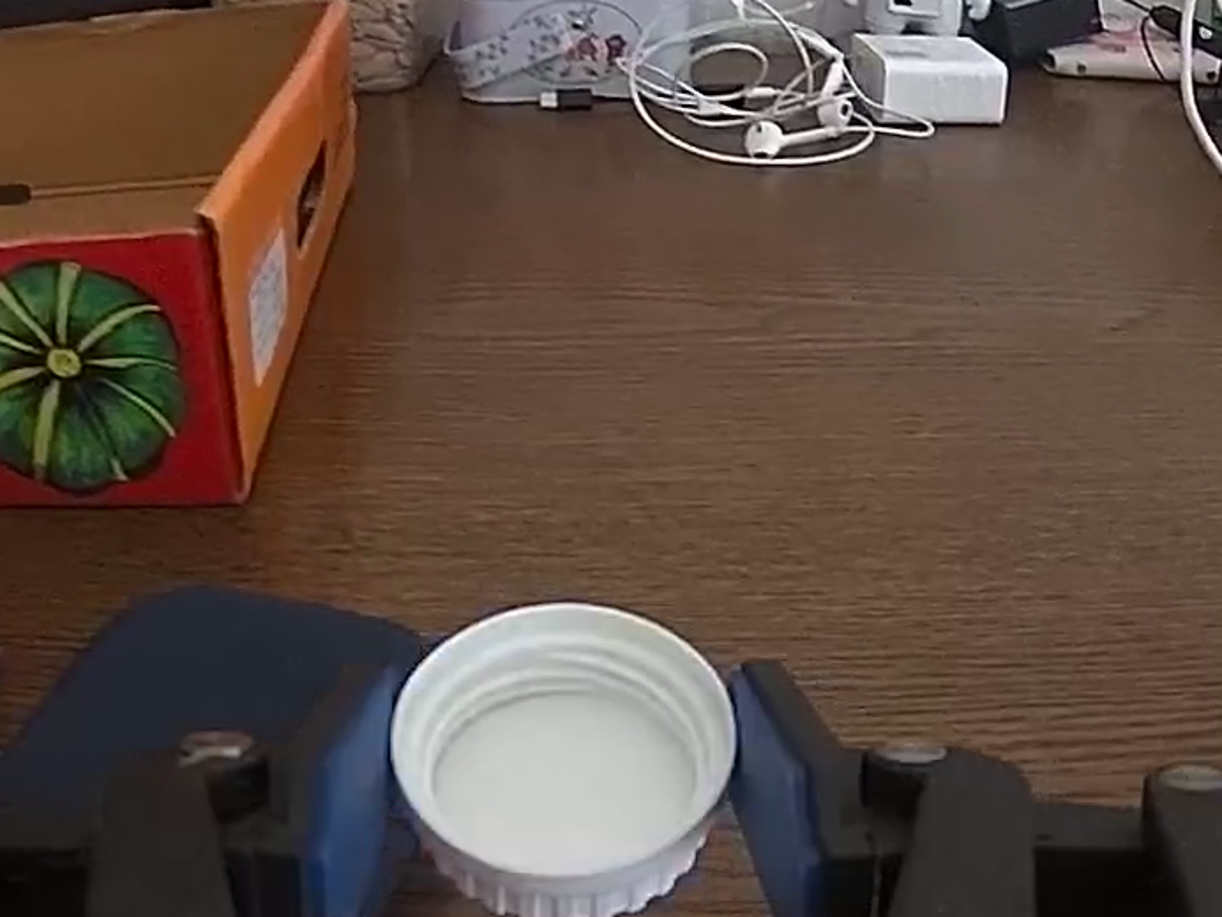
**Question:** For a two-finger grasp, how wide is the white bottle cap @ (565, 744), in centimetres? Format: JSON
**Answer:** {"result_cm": 3.1}

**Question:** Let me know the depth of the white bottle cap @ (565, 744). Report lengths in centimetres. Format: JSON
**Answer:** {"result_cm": 12.2}

